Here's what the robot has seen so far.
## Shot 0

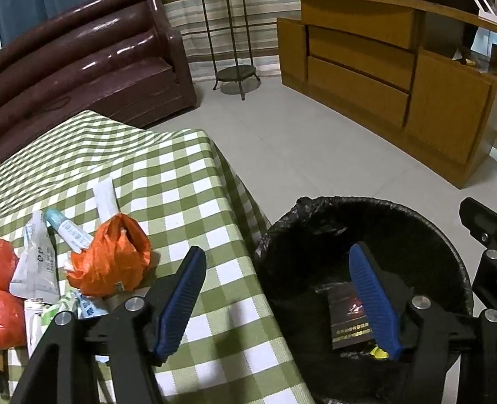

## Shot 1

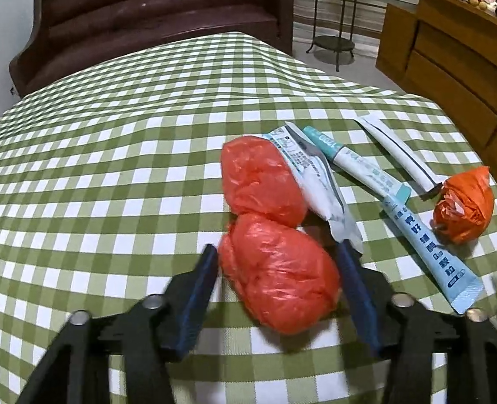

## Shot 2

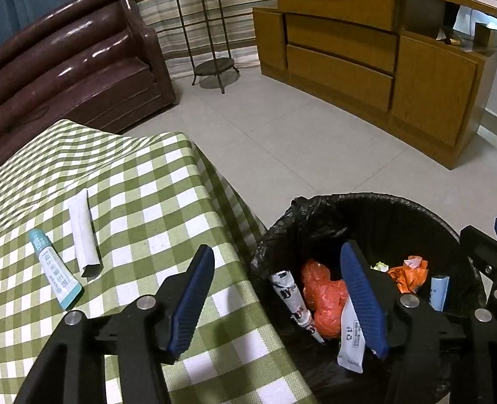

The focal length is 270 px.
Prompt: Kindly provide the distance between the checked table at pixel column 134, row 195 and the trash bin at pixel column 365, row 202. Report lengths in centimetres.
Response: 23

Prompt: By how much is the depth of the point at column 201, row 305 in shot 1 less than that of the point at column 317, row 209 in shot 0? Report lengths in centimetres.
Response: 19

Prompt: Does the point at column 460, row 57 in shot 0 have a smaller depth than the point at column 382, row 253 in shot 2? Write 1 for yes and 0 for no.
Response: 0

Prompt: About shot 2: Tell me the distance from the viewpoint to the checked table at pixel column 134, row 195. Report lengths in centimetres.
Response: 21

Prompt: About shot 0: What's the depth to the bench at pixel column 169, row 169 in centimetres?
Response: 23

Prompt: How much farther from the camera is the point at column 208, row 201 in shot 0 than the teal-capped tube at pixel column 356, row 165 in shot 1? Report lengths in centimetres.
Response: 3

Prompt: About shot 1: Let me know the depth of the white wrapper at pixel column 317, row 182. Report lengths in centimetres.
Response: 14

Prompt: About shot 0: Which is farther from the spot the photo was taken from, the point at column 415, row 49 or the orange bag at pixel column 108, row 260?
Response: point at column 415, row 49

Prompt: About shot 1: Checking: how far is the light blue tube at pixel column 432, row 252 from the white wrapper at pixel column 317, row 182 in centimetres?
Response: 8

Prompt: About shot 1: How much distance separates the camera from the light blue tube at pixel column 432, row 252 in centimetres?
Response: 12

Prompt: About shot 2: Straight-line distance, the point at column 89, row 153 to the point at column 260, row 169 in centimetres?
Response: 80

